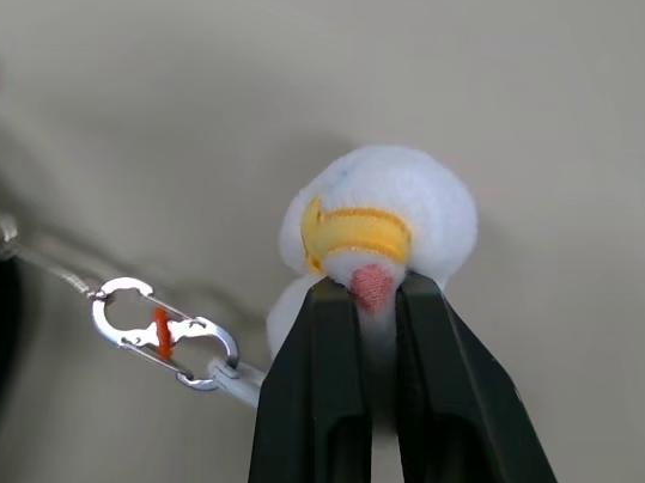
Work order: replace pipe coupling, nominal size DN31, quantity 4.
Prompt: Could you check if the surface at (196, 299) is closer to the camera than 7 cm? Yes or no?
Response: No

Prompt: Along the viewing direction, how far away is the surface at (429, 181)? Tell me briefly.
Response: Its depth is about 9.1 cm.

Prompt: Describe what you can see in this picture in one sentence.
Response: Two black gripper fingers are at a white plush toy with a yellow band and a pink patch, with a silver clip on a cord to its left, against a plain greyish background.

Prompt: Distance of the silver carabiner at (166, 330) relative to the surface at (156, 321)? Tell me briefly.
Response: My estimate is 0.5 cm.

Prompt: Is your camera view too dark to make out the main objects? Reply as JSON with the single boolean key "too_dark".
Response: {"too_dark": false}

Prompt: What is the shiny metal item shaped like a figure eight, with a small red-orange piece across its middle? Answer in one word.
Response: Carabiner

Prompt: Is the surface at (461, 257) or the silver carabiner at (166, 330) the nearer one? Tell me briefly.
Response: The surface at (461, 257) is in front.

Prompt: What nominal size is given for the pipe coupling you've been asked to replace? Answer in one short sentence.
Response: The nominal size of the pipe coupling is DN31.

